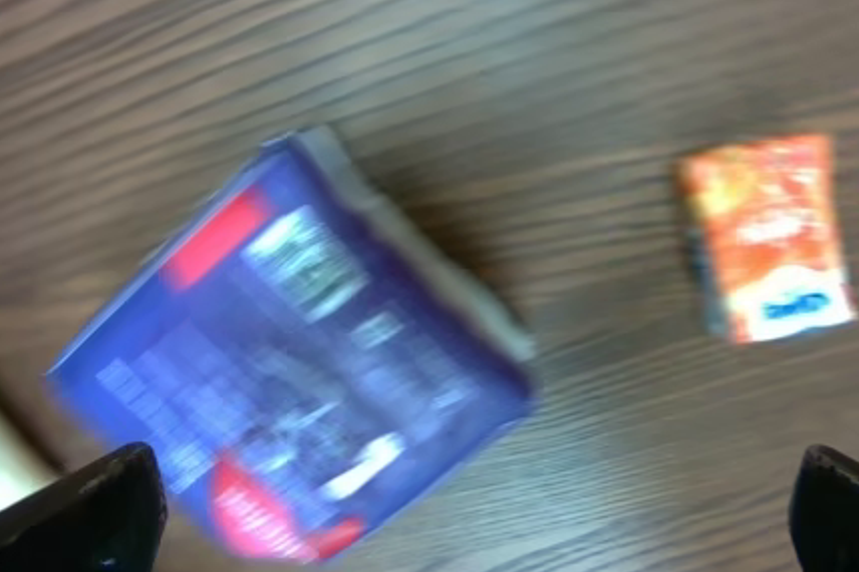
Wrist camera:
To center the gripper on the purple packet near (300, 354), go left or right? left
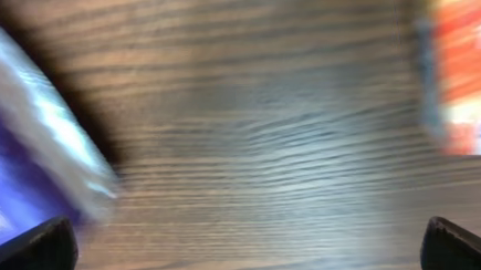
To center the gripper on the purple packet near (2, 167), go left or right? left
